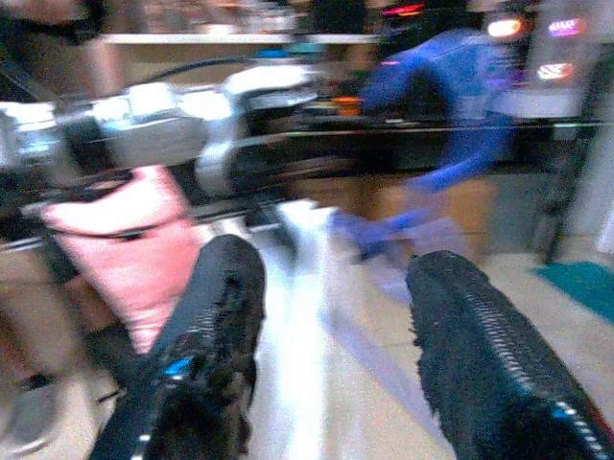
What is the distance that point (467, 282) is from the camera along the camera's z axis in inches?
3.05

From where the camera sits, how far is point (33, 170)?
0.827 ft

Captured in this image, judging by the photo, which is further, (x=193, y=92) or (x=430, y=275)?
(x=193, y=92)

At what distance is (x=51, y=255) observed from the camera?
0.808 meters

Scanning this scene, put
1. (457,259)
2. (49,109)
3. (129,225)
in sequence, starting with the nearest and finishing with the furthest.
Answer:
(457,259), (49,109), (129,225)

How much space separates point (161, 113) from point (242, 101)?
0.054 m

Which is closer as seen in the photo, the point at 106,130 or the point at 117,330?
the point at 106,130

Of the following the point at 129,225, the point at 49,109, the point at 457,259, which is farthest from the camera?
the point at 129,225

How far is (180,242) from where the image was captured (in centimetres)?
87.8

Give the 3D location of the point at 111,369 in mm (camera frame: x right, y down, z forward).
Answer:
(-415, 312, 831)

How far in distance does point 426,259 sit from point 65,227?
859 millimetres

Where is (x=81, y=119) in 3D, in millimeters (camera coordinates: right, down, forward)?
(-145, -70, 250)

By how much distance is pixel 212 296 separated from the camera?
0.069 m

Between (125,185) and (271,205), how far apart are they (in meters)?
0.712

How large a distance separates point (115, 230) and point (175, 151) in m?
0.622

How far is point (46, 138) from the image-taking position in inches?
9.79

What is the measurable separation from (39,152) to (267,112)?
0.493ft

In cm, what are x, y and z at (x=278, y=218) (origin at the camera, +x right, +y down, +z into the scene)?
(-1.8, -0.5, 27.4)

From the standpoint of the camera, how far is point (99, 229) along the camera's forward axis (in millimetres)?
798

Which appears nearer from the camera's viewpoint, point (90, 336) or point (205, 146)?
point (205, 146)

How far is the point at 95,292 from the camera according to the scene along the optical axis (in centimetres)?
95.2

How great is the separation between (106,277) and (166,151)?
0.638 metres

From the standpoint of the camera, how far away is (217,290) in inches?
2.77
